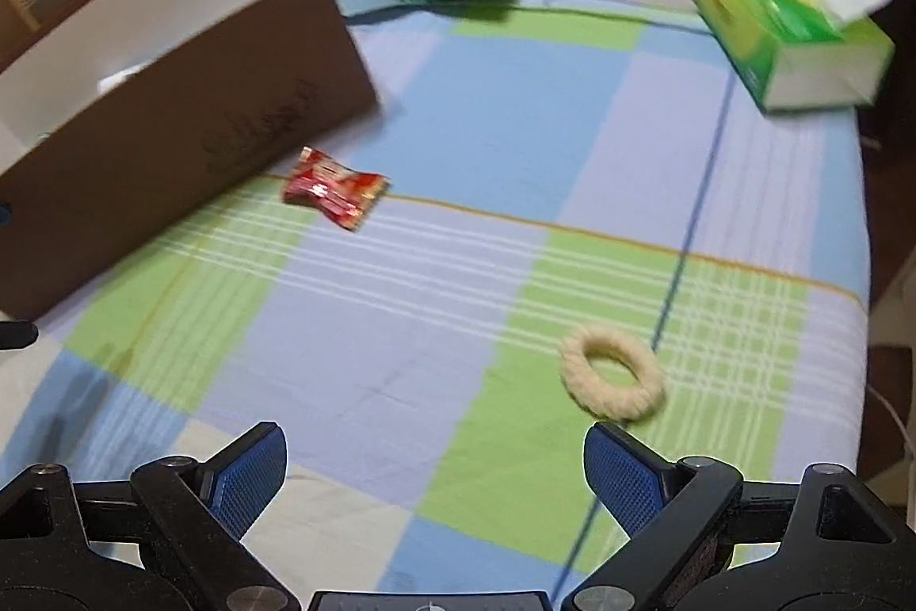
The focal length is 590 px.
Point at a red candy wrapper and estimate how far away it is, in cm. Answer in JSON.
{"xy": [337, 188], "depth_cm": 36.3}
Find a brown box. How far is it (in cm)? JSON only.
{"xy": [169, 136], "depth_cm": 35.0}
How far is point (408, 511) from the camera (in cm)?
26.3
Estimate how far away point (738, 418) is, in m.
0.25
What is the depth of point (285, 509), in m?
0.28
